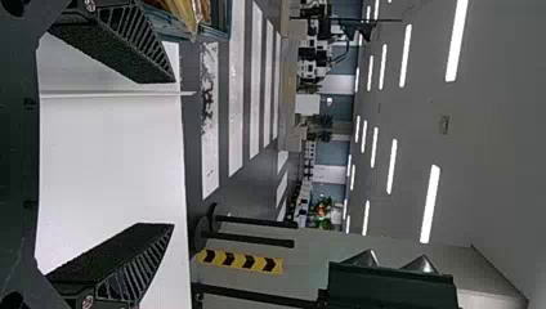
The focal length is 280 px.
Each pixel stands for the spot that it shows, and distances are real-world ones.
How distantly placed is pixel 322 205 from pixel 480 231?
801.0 centimetres

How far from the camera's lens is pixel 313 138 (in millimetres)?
13931

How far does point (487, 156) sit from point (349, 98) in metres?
11.02

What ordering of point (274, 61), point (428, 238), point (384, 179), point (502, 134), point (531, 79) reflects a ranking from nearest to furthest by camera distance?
point (531, 79), point (502, 134), point (428, 238), point (274, 61), point (384, 179)

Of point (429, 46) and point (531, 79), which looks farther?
point (429, 46)

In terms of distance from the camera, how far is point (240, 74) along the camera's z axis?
346.3 centimetres

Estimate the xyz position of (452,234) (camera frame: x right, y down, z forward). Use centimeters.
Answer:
(213.4, 97.4, 329.3)

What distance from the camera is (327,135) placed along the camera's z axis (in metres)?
13.77

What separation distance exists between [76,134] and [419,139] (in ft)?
16.80

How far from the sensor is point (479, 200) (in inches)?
110.83

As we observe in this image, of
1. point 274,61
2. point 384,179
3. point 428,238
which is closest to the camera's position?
point 428,238

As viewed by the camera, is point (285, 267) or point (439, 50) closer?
point (285, 267)

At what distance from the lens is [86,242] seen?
406 millimetres

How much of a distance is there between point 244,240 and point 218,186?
775 millimetres

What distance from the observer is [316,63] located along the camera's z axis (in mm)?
8908

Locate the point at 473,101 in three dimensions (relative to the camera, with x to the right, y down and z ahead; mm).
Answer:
(2238, -585, 3095)

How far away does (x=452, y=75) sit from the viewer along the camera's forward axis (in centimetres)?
359.6

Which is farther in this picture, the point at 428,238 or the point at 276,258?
the point at 428,238

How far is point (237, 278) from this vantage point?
2.56 metres

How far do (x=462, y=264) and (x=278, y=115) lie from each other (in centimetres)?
470.3

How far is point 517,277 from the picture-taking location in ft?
7.33

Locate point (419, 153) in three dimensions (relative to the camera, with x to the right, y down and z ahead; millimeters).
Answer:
(2440, 10, 4647)

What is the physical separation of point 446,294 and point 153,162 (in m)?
1.75
